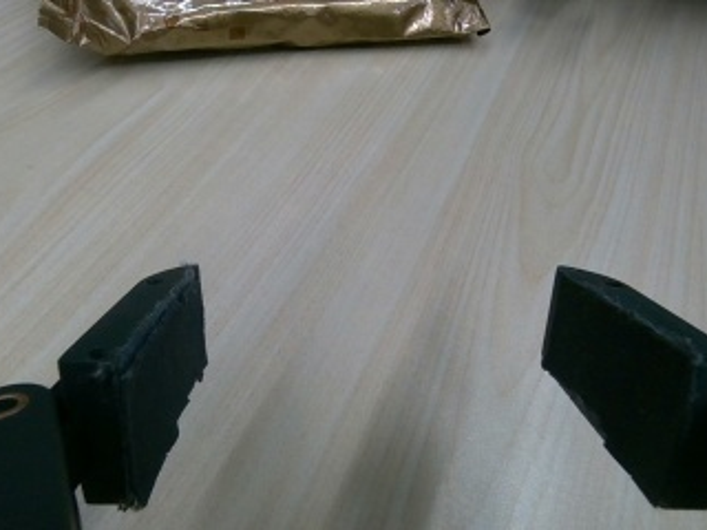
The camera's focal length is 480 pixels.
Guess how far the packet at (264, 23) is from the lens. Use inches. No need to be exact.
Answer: 8 inches
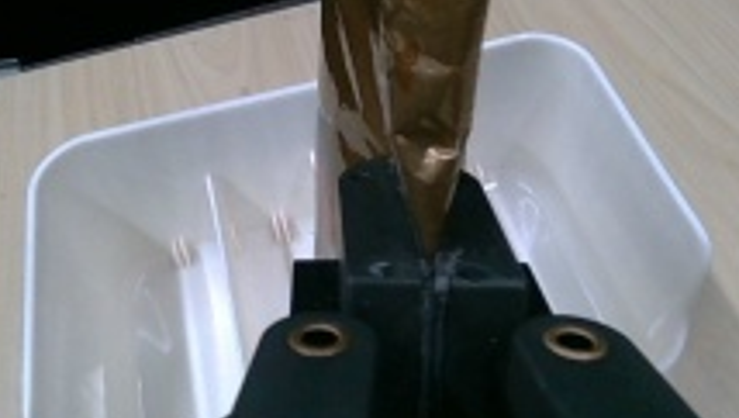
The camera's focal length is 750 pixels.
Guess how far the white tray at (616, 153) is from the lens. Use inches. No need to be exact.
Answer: 12 inches
